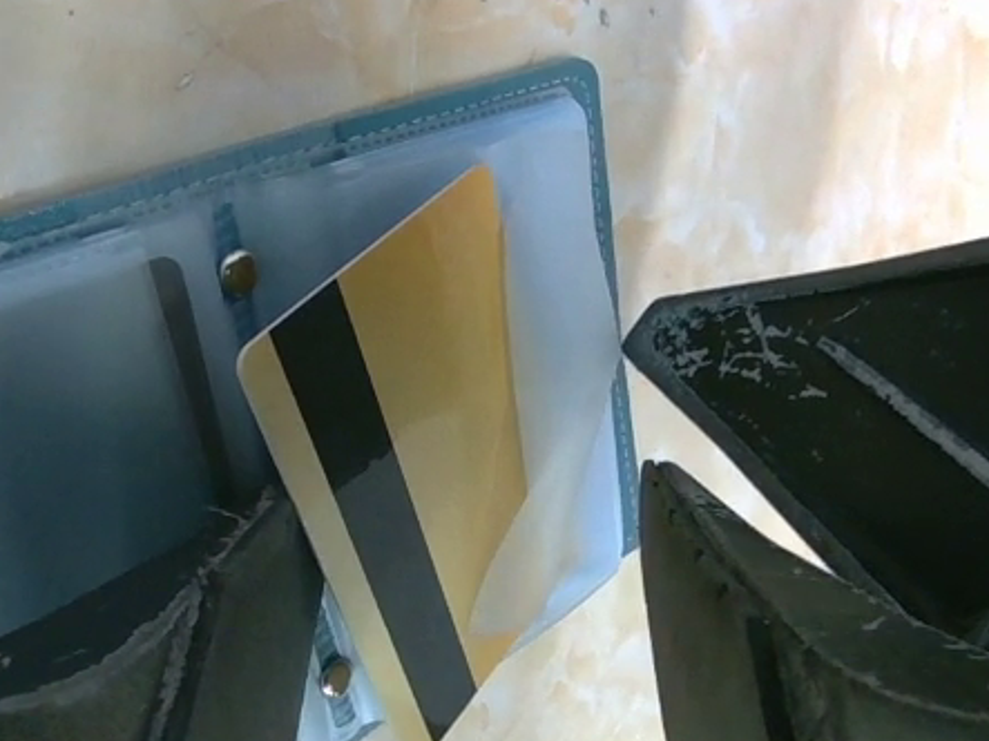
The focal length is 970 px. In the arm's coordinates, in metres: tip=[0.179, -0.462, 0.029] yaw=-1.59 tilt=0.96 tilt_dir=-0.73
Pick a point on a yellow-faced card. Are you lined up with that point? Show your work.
Yellow-faced card: pixel (376, 371)
Going straight down, the gripper lands at: (448, 475)
Gap right in the image ~ -0.016 m
Gap up in the image ~ 0.020 m
Image right, in the arm's axes = (cos(yaw), sin(yaw)) = (cos(-1.59), sin(-1.59)) = (-0.019, -1.000)
Image up, in the arm's axes = (-sin(yaw), cos(yaw)) = (1.000, -0.019)
Move = gap right * image right + gap up * image up = -0.016 * (-0.019, -1.000) + 0.020 * (1.000, -0.019) = (0.020, 0.016) m
New position = tip + move = (0.179, -0.462) + (0.020, 0.016) = (0.199, -0.446) m
Length of the move = sqrt(0.020**2 + 0.016**2) = 0.026 m
Lined up (within 0.02 m)? 0.026 >= 0.02, so no
